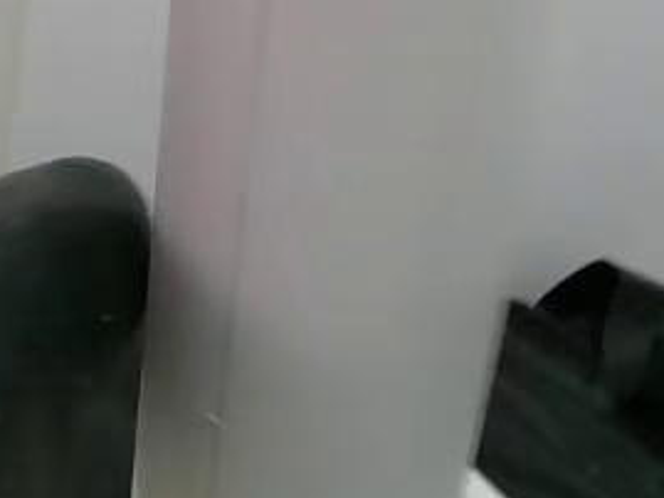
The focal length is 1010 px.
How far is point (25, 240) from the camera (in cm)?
7.4
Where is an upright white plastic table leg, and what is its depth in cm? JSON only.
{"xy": [354, 151], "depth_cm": 8.2}
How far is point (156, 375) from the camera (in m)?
0.09
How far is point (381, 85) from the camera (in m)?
0.08
